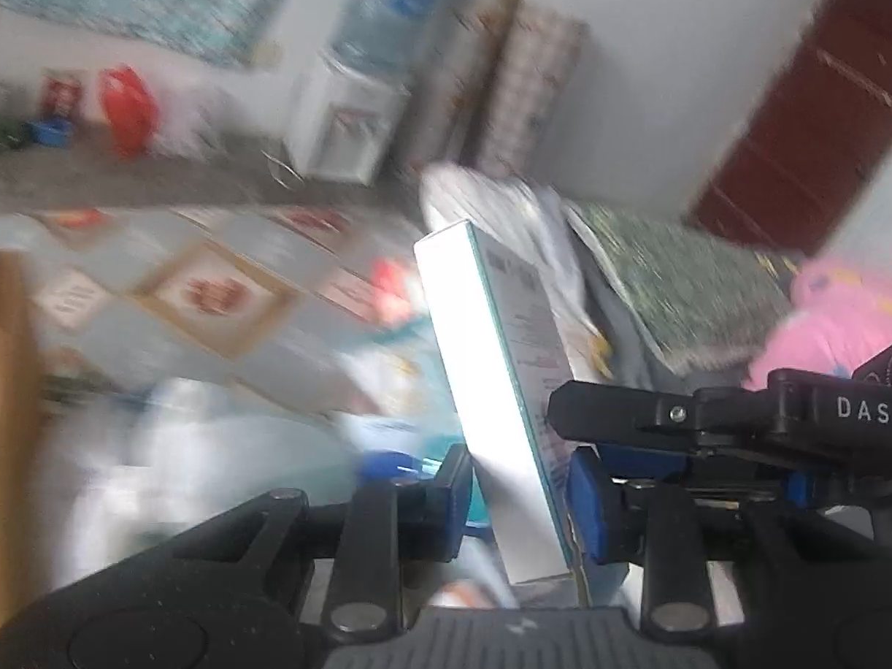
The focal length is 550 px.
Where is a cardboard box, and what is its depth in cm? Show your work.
Location: (501, 411)
Endpoints: (466, 221), (565, 577)
Apparent size = sqrt((565 - 466)^2 + (577 - 221)^2) = 370 px
Real size: about 10.2 cm
Depth = focal length * real size / apparent size = 550 * 10.2 / 370 = 15.2 cm
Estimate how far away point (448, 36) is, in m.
1.558
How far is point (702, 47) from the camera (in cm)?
213.9
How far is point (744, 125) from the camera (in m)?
2.638
